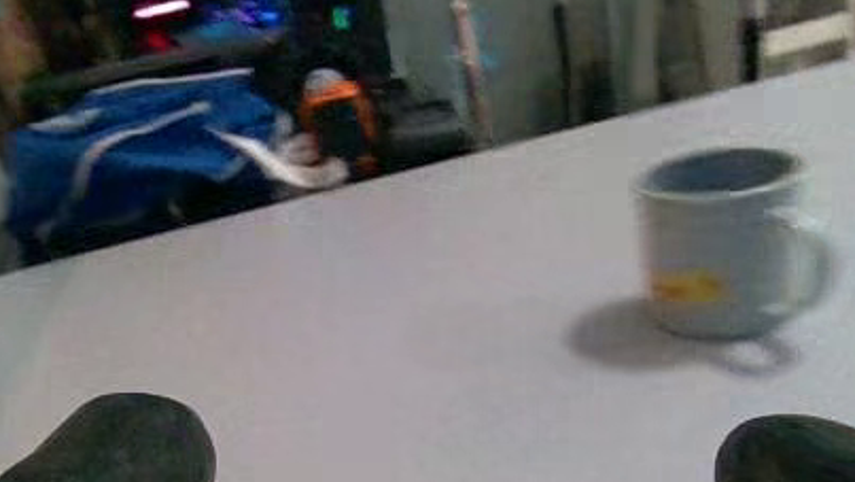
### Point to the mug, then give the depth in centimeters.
(722, 241), 38.6 centimetres

